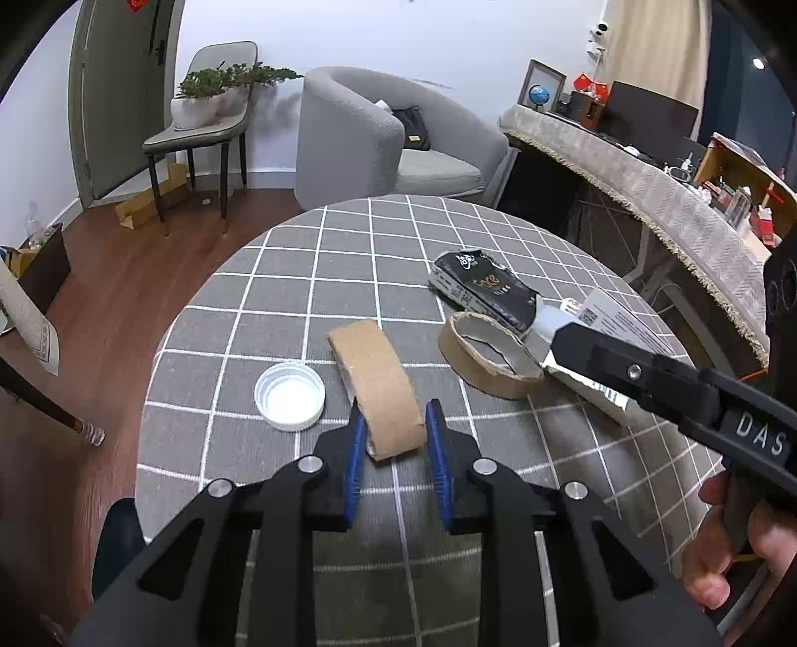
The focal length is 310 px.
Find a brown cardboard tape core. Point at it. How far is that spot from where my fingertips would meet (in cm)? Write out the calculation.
Where the fingertips would meet: pixel (395, 409), depth ≈ 13.1 cm
Brown cardboard tape core: pixel (379, 386), depth ≈ 11.1 cm
Ahead = object depth − fingertip depth = 11.1 − 13.1 = -2.0 cm
Right of the fingertips ≈ -0.6 cm
Down from the fingertips ≈ -1.4 cm
Total distance = √(ahead² + right² + down²) = √((-2.0)² + (-0.6)² + (-1.4)²) = 2.5 cm
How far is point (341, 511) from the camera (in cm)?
6.6
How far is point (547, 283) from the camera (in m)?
0.25
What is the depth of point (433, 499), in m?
0.11
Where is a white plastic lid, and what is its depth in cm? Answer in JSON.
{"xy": [289, 396], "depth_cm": 13.0}
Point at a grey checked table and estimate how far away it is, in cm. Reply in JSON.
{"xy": [319, 279], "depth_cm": 19.0}
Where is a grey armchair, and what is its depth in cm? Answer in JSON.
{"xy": [379, 145], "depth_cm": 66.1}
